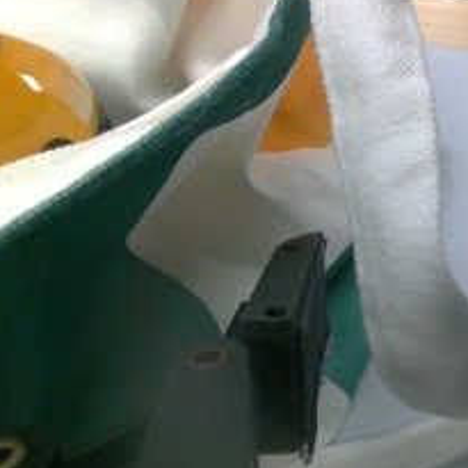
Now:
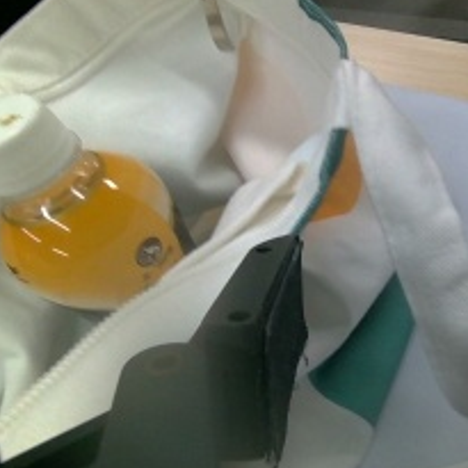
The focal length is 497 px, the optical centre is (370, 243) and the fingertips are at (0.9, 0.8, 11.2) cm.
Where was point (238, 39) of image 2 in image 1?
out of view
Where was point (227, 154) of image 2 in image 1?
[183, 78]
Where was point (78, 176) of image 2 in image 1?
out of view
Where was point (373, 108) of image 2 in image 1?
out of view
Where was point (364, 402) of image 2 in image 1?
[340, 369]
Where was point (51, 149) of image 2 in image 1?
out of view
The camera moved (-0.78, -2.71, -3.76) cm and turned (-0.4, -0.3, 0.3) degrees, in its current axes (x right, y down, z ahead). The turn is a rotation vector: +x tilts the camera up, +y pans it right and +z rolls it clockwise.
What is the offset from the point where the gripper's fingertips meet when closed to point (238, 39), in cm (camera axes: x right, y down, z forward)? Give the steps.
In image 1: out of view, so can't triangulate
Estimated depth ≈ 20.5 cm
Right of the camera = (x - centre x) * depth / focal length = (238 - 370) * 20.5 / 497 = -5.4 cm
Down from the camera = (y - centre y) * depth / focal length = (39 - 243) * 20.5 / 497 = -8.4 cm
Offset = (right, down, depth) - fingertips = (-5.4, -8.4, 20.5) - (0.9, 0.8, 11.2) = (-6.3, -9.2, 9.3) cm
Between the fingers? no
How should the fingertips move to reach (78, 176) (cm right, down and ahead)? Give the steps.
In image 1: out of view, so can't triangulate
Estimated depth ≈ 16.0 cm
Right of the camera = (x - centre x) * depth / focal length = (78 - 370) * 16.0 / 497 = -9.4 cm
Down from the camera = (y - centre y) * depth / focal length = (176 - 243) * 16.0 / 497 = -2.2 cm
Offset = (right, down, depth) - fingertips = (-9.4, -2.2, 16.0) - (0.9, 0.8, 11.2) = (-10.3, -3.0, 4.8) cm
Between the fingers? no
